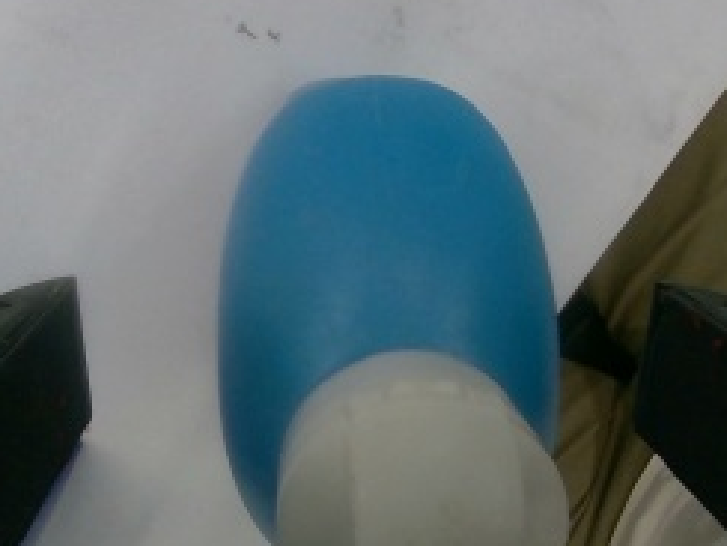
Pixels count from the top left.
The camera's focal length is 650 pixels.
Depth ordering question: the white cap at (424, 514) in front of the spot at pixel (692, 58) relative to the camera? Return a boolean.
True
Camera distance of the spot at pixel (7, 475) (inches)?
2.8 inches.
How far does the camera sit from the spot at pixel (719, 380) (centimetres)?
8.6 centimetres.
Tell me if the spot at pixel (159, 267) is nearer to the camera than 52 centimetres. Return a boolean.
True
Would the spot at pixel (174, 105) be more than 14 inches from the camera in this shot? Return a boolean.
False
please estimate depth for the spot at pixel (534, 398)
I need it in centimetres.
9.2 centimetres.
